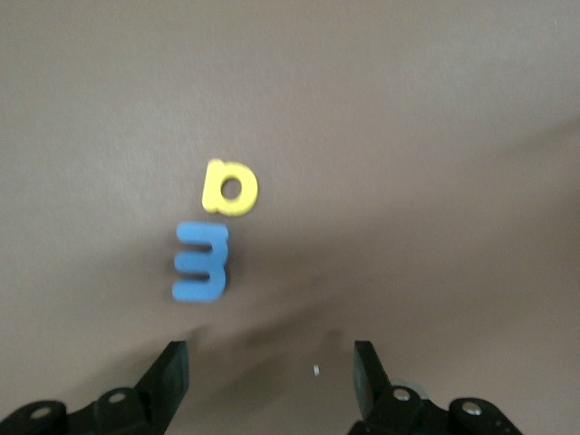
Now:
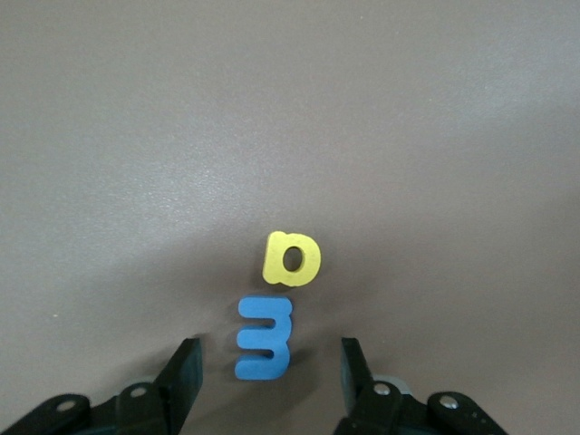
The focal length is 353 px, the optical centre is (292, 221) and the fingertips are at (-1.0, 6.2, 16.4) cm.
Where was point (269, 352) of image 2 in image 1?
[206, 276]
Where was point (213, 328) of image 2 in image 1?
[152, 252]
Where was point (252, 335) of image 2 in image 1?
[189, 259]
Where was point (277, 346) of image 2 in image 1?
[214, 270]
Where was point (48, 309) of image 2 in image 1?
out of view
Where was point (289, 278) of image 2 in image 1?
[226, 207]
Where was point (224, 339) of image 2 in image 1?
[162, 264]
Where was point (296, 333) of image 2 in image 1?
[233, 260]
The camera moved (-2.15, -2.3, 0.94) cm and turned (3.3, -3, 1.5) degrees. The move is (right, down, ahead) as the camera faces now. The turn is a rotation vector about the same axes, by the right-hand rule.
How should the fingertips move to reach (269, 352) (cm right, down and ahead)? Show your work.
Match in image 1: (206, 276)
Lens distortion: small
Without the rotation = (206, 276) rotated by (-3.3, 3, -1.5) degrees = (226, 298)
Parallax in y = 298 − 352 = -54 px
Pixels from centre = 298 − 221 = 77 px
Depth = (focal length × move down − pixels from centre × move ahead) ÷ parallax = (353 × (-2.3) − 77 × 0.94) ÷ (-54) = (-811.9 − 72.38) ÷ (-54) = -884.28 ÷ (-54) = 16.4 cm
Right of the camera = (x − centre x) × depth ÷ focal length = (269 − 292) × 16.4 ÷ 353 = -1.1 cm
Down from the camera = (y − centre y) × depth ÷ focal length = (352 − 221) × 16.4 ÷ 353 = 6.1 cm
Offset = (right, down, depth) − fingertips = (-1.1, 6.1, 16.4) − (-1.0, 6.2, 16.4) = (-0.1, -0.1, 0.0) cm
If I closed now, would that point be between the fingertips? yes
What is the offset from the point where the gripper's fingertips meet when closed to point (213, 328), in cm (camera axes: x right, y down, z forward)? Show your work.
Match in image 1: (152, 252)
Lens distortion: small
Without the rotation = (152, 252) rotated by (-3.3, 3, -1.5) degrees = (173, 275)
Parallax in y = 275 − 328 = -53 px
Pixels from centre = 275 − 221 = 54 px
Depth = (focal length × move down − pixels from centre × move ahead) ÷ parallax = (353 × (-2.3) − 54 × 0.94) ÷ (-53) = (-811.9 − 50.76) ÷ (-53) = -862.66 ÷ (-53) = 16.3 cm
Right of the camera = (x − centre x) × depth ÷ focal length = (213 − 292) × 16.3 ÷ 353 = -3.6 cm
Down from the camera = (y − centre y) × depth ÷ focal length = (328 − 221) × 16.3 ÷ 353 = 4.9 cm
Offset = (right, down, depth) − fingertips = (-3.6, 4.9, 16.3) − (-1.0, 6.2, 16.4) = (-2.6, -1.3, -0.1) cm
If I closed now, would that point be between the fingertips? maybe
